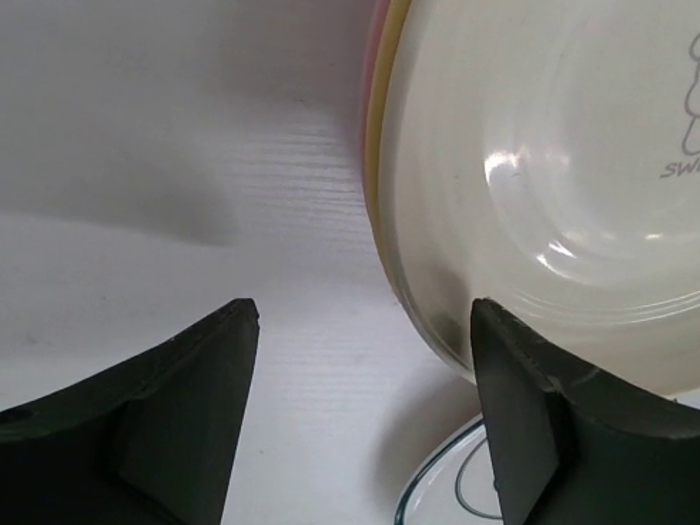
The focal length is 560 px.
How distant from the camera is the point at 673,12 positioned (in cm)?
12.1

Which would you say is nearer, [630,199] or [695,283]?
[630,199]

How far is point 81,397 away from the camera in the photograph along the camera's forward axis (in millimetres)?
87

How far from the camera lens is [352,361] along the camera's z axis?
0.661ft

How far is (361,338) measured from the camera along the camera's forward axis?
19.4 centimetres

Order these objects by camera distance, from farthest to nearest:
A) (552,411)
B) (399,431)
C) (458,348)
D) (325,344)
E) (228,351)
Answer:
1. (399,431)
2. (325,344)
3. (458,348)
4. (228,351)
5. (552,411)

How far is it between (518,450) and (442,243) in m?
0.056

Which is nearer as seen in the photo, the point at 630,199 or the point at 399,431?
the point at 630,199

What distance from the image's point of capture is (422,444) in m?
0.246

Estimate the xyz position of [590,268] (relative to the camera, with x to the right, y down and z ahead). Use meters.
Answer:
(0.075, 0.002, 0.169)

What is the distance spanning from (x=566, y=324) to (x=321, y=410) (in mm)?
97

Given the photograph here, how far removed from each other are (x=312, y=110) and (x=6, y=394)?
133 millimetres

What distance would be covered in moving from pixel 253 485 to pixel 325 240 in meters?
0.132

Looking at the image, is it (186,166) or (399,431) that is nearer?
(186,166)

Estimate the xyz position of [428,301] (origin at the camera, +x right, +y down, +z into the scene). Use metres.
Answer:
(0.019, 0.010, 0.137)

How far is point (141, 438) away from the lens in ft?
0.274

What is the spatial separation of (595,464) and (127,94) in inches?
4.68

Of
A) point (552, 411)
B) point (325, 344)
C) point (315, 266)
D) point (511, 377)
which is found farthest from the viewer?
point (325, 344)

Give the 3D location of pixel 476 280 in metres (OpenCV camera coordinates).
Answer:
(0.035, 0.005, 0.151)

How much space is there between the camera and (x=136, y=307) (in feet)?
0.550

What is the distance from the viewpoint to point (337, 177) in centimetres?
15.2

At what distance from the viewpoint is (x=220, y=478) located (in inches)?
4.78

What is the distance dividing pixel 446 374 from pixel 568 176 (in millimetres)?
100
